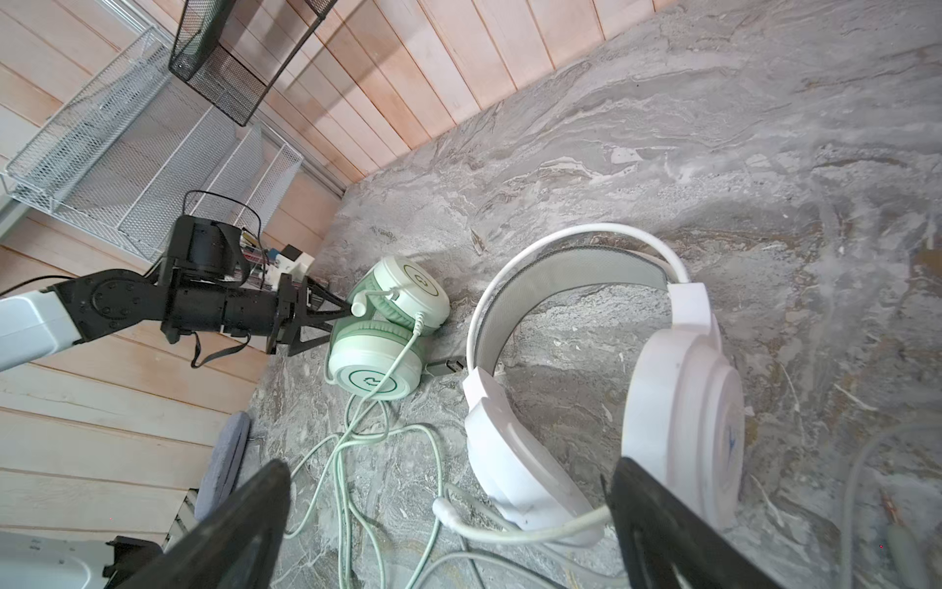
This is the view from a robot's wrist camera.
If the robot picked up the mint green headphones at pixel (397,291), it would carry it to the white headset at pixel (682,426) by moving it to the right in the frame.
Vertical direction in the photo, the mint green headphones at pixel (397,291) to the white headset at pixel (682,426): down.
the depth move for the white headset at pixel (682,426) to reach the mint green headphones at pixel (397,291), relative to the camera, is farther
